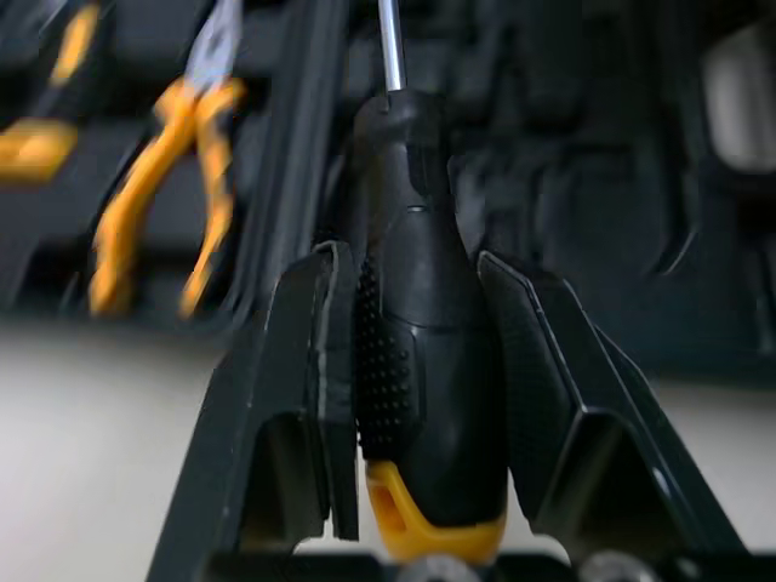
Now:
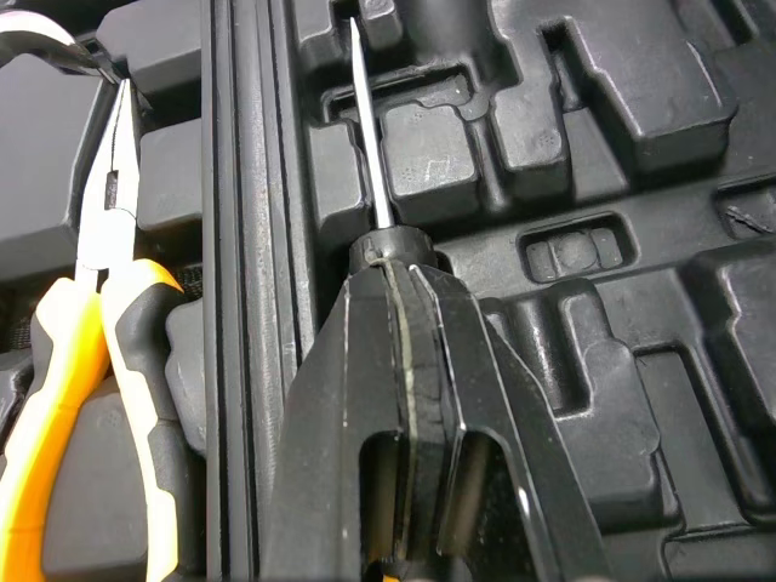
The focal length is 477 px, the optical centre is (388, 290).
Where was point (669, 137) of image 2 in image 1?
[548, 101]
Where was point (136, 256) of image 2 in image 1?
[225, 84]
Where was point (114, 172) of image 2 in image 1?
[222, 29]
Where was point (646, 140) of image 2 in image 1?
[535, 98]
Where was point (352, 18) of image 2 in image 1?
out of view
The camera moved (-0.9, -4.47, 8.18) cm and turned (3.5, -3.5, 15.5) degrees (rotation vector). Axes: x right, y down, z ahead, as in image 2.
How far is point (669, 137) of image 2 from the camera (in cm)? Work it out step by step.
Same point in image 1: (548, 101)
Lens distortion: small
Corrected for the turn = (548, 101) rotated by (-3.5, 3.5, -15.5) degrees = (524, 91)
Disparity in x = 524 - 669 = -145 px
Pixels from centre = 524 - 388 = 136 px
Depth = (focal length × move right - pixels from centre × move ahead) / disparity = (477 × (-0.9) - 136 × 8.18) / (-145) = (-429.3 - 1112.48) / (-145) = -1541.78 / (-145) = 10.6 cm
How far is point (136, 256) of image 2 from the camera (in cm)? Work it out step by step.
Same point in image 1: (225, 84)
Lens distortion: small
Corrected for the turn = (225, 84) rotated by (-3.5, 3.5, -15.5) degrees = (217, 166)
Disparity in y = 166 - 256 = -90 px
Pixels from centre = 166 - 290 = -124 px
Depth = (focal length × move down - pixels from centre × move ahead) / disparity = (477 × (-4.47) - (-124) × 8.18) / (-90) = (-2132.19 - (-1014.32)) / (-90) = -1117.87 / (-90) = 12.4 cm
